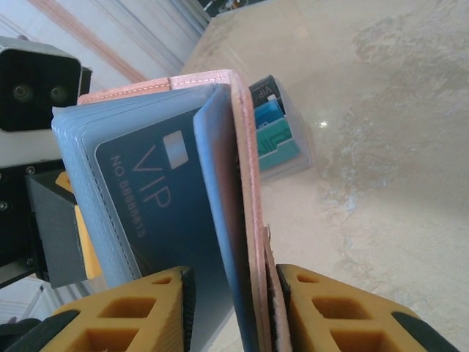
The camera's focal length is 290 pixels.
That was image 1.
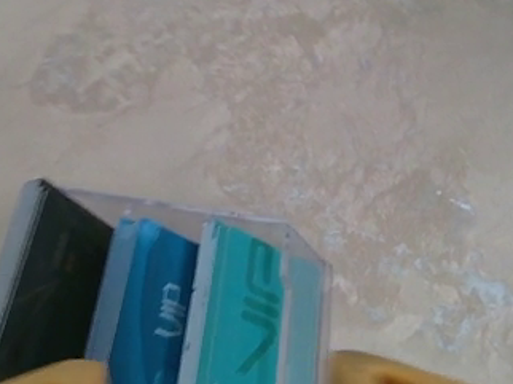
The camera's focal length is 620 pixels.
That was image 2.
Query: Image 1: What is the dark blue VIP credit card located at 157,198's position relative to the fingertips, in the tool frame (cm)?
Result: left: 2.4 cm, up: 2.5 cm and forward: 0.9 cm
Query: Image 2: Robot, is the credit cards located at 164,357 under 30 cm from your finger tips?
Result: yep
